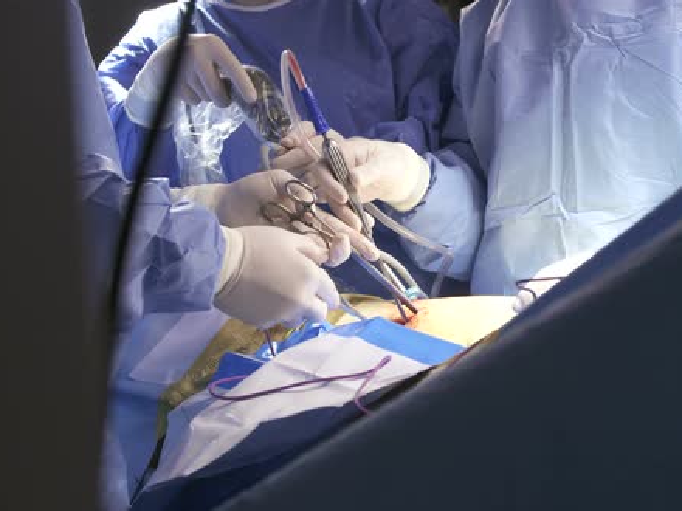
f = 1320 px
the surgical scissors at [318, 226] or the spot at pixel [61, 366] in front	the spot at pixel [61, 366]
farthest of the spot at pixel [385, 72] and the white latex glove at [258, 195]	the spot at pixel [385, 72]
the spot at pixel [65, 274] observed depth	82.6 centimetres
